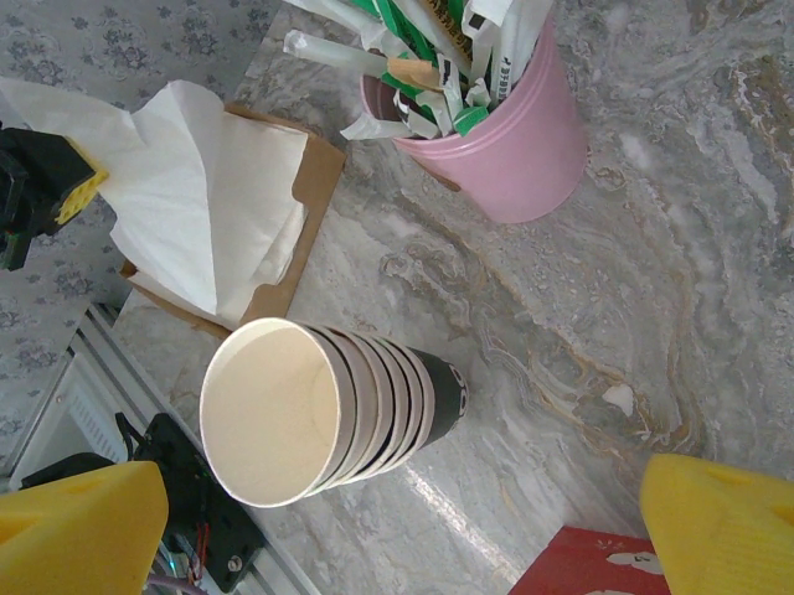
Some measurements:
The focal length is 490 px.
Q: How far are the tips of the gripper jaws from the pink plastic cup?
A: roughly 24.0 cm
